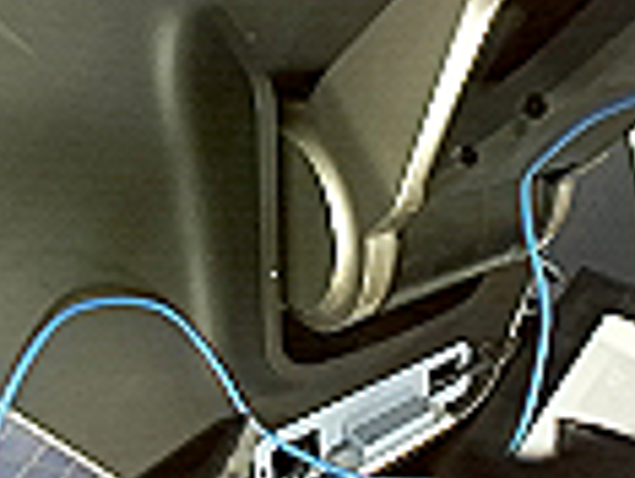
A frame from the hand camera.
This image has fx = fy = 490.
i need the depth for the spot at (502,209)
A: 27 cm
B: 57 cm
A
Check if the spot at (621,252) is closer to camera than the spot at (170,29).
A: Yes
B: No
B
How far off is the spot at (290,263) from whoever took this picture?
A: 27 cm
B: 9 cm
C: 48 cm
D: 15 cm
A
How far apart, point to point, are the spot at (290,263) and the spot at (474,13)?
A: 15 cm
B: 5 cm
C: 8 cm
A
